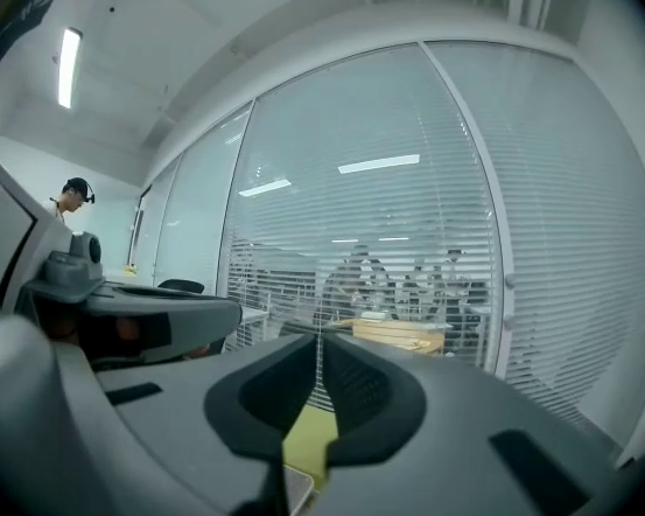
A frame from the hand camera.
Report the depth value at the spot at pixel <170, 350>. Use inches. 2.8 in
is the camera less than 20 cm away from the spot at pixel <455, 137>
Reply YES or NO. NO
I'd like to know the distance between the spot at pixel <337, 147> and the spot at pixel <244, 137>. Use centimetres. 66.0 cm
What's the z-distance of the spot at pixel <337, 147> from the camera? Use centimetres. 59.3 cm
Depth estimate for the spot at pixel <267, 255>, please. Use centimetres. 67.4 cm
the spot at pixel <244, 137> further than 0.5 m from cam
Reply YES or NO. YES
